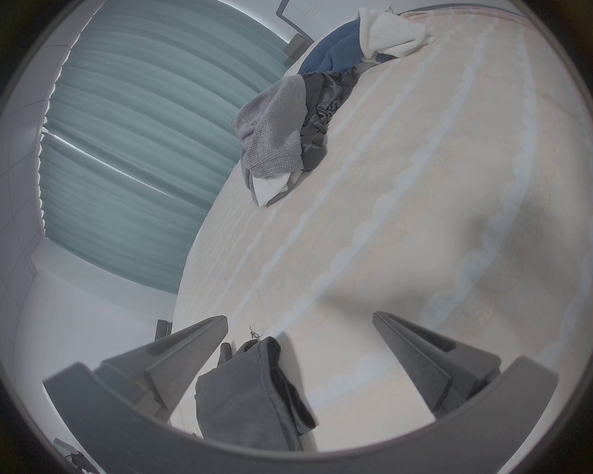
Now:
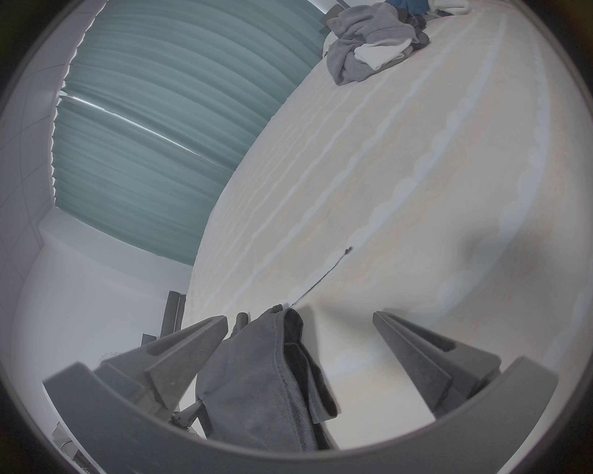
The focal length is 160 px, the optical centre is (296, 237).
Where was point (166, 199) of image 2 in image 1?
[147, 235]
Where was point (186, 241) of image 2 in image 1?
[169, 272]
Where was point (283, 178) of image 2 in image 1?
[210, 290]
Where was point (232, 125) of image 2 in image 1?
[202, 167]
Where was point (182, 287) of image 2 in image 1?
[168, 316]
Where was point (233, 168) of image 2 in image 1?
[207, 207]
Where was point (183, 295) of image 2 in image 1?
[171, 323]
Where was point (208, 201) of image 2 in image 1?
[187, 236]
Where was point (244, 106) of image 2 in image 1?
[212, 148]
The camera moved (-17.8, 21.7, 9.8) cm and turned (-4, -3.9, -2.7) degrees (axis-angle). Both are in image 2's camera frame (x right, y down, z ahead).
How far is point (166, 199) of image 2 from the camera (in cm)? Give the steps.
In image 1: (147, 235)
Lens distortion: too large to triangulate
Depth by eye ≈ 145.1 cm
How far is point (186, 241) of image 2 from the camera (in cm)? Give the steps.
In image 1: (169, 272)
Lens distortion: too large to triangulate
Depth by eye ≈ 191.1 cm
